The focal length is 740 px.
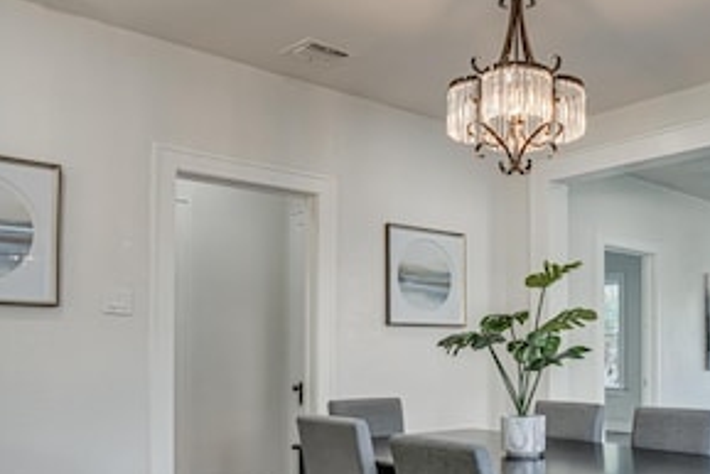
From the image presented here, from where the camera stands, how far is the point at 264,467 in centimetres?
546

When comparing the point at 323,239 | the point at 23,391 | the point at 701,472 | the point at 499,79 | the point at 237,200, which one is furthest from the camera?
the point at 237,200

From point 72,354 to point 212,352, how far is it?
1.72 metres

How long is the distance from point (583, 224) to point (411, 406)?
7.30ft

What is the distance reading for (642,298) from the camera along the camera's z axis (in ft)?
21.5

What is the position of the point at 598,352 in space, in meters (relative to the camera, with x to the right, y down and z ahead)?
(1.84, 0.86, 5.31)

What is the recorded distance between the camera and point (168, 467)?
391cm

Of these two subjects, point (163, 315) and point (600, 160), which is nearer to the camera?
point (163, 315)

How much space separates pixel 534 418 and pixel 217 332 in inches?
132

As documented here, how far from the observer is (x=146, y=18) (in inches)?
155

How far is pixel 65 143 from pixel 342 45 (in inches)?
54.9

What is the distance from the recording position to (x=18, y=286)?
3.66 metres

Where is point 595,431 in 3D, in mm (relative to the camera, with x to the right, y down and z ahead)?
(1016, 817, 2936)

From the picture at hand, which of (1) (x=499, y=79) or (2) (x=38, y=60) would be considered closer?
(1) (x=499, y=79)

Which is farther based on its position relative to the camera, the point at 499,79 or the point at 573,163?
the point at 573,163

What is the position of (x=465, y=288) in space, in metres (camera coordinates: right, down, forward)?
(0.77, 0.36, 5.07)

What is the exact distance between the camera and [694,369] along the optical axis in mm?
6759

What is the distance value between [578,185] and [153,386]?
11.2ft

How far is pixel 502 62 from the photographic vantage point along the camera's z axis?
2707 millimetres

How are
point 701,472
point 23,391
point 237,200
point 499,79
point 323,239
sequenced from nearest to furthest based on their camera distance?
point 701,472
point 499,79
point 23,391
point 323,239
point 237,200

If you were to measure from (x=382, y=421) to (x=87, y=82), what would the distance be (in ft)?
7.01

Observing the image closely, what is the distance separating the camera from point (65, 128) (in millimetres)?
3900

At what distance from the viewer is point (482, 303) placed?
16.9 feet
